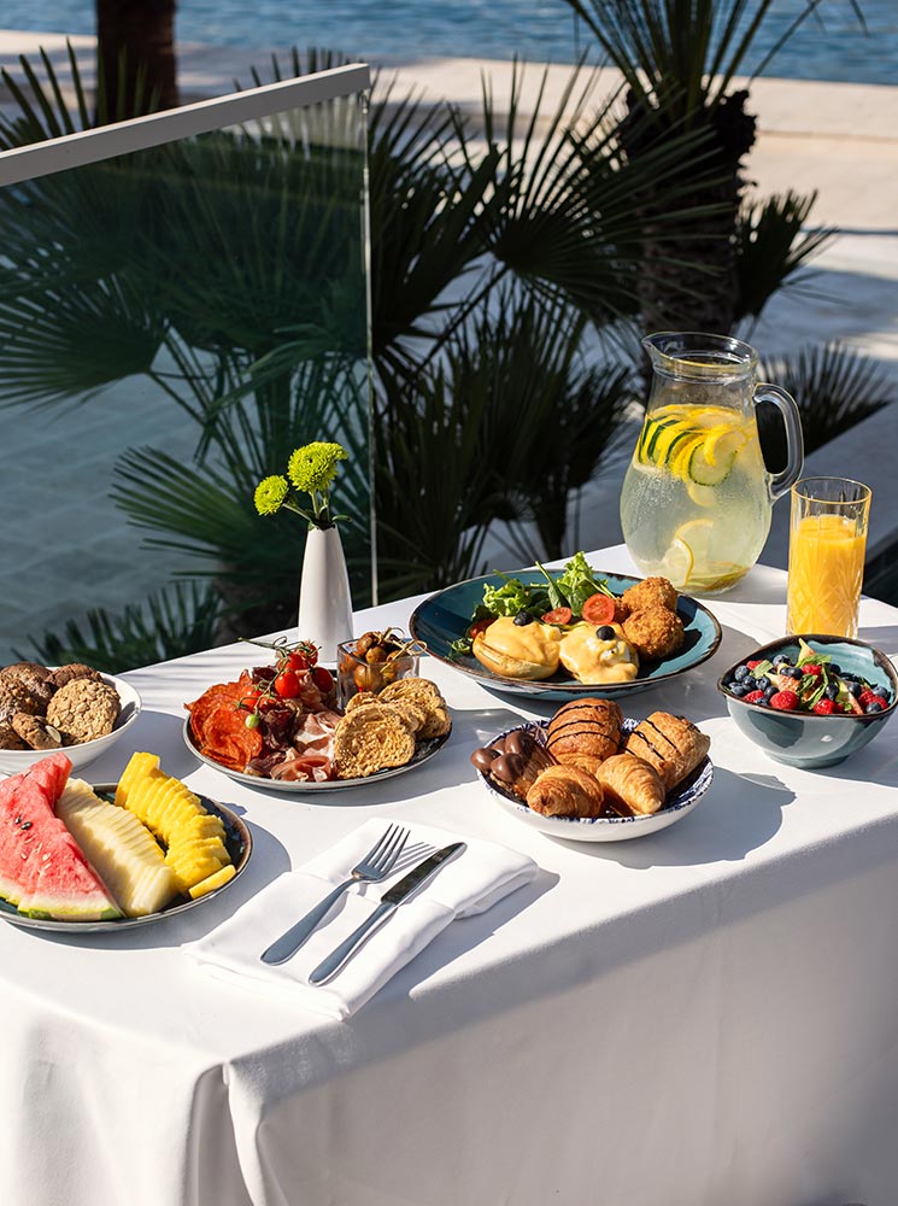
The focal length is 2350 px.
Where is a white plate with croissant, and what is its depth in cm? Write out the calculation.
Position in the image: (597, 771)
Opposite edges: (479, 773), (712, 771)
Apparent span = sqrt((712 - 479)**2 + (773 - 771)**2) = 233 px
Real span ~ 19.4 cm
Distance from the camera = focal length * real span / apparent span = 2350 * 19.4 / 233 = 195.7 cm
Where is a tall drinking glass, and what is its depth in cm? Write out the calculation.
Position in the image: (827, 555)
Opposite edges: (821, 632), (832, 478)
Apparent span = sqrt((832 - 821)**2 + (632 - 478)**2) = 154 px
Real span ~ 14.6 cm
Distance from the camera = focal length * real span / apparent span = 2350 * 14.6 / 154 = 222.8 cm
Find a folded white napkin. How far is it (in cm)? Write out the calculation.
Position in the image: (354, 906)
Opposite edges: (210, 969), (526, 858)
Apparent span = sqrt((526 - 210)**2 + (969 - 858)**2) = 335 px
Real span ~ 26.0 cm
Distance from the camera = focal length * real span / apparent span = 2350 * 26.0 / 335 = 182.4 cm
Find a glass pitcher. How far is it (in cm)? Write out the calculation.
Position in the image: (703, 464)
Opposite edges: (693, 592), (715, 337)
Apparent span = sqrt((715 - 693)**2 + (592 - 337)**2) = 256 px
Real span ~ 25.6 cm
Distance from the camera = focal length * real span / apparent span = 2350 * 25.6 / 256 = 235.0 cm
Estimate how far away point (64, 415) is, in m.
2.911
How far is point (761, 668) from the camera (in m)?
2.080
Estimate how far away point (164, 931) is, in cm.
182.7
